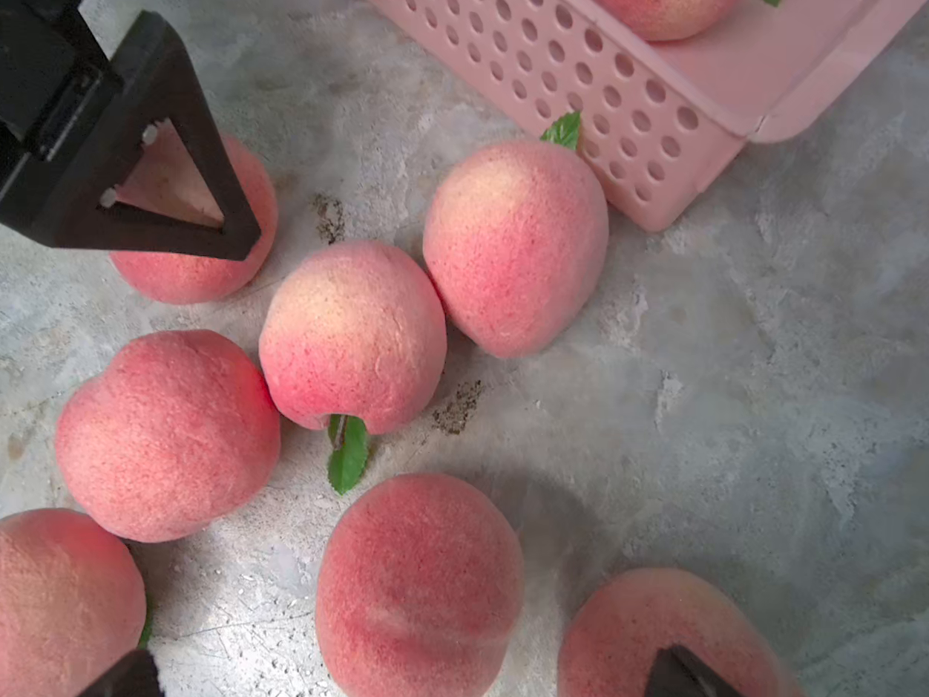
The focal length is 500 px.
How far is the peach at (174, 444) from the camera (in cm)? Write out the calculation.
True size: about 6.6 cm
Opposite edges: (110, 362), (227, 512)
Size in the image = sqrt((227 - 110)^2 + (512 - 362)^2) = 190 px
Depth = focal length * true size / size in the image = 500 * 6.6 / 190 = 17.4 cm
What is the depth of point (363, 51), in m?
0.278
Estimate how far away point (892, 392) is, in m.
0.215
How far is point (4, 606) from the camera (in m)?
0.167
